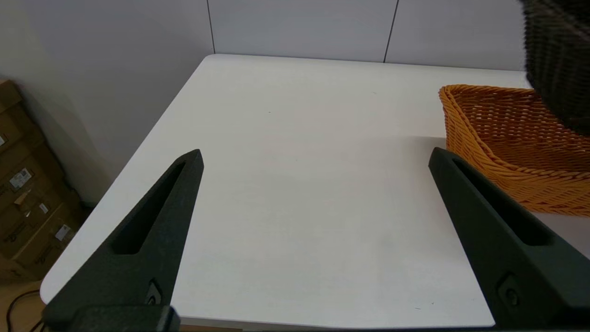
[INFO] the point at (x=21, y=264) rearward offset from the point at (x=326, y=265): 629 mm
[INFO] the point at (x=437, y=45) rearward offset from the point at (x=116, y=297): 608 mm
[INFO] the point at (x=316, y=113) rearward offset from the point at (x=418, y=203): 148 mm
